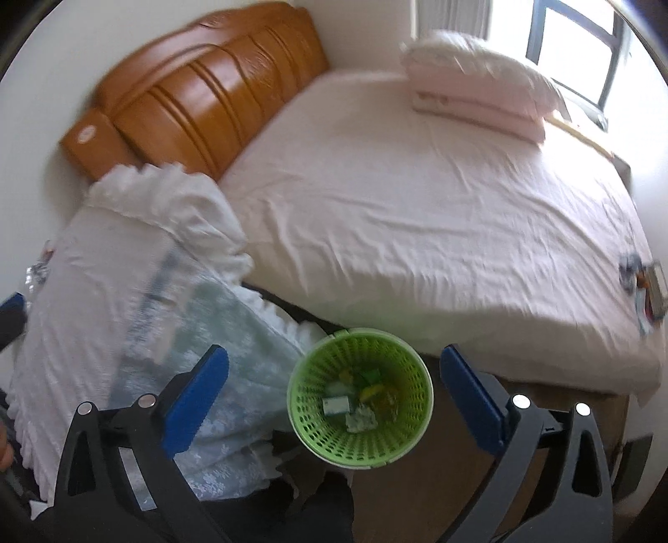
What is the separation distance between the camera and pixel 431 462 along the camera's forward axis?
0.74 m

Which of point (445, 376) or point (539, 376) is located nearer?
point (445, 376)

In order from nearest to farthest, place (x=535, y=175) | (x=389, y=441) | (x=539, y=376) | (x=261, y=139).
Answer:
(x=389, y=441) < (x=539, y=376) < (x=535, y=175) < (x=261, y=139)

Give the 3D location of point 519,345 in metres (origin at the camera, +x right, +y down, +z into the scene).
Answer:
(0.452, 0.171, 0.489)

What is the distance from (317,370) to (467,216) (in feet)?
1.80

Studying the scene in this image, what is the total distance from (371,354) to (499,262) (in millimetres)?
390

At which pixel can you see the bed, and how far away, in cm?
(417, 217), 62.6 cm

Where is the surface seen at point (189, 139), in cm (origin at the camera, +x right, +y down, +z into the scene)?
(-44.2, -41.8, 62.1)

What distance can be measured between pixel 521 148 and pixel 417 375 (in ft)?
3.24

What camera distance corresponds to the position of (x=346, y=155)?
2.548 ft

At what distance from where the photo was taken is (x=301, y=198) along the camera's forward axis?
2.287 ft

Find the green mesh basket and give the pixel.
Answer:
(360, 401)

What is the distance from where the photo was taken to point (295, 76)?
996mm

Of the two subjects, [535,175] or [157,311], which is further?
[535,175]

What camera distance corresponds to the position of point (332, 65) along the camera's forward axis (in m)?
1.25

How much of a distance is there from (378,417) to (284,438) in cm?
37.5

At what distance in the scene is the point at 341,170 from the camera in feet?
2.43

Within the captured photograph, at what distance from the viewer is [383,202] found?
0.66 metres

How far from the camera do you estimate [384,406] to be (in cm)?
60.0
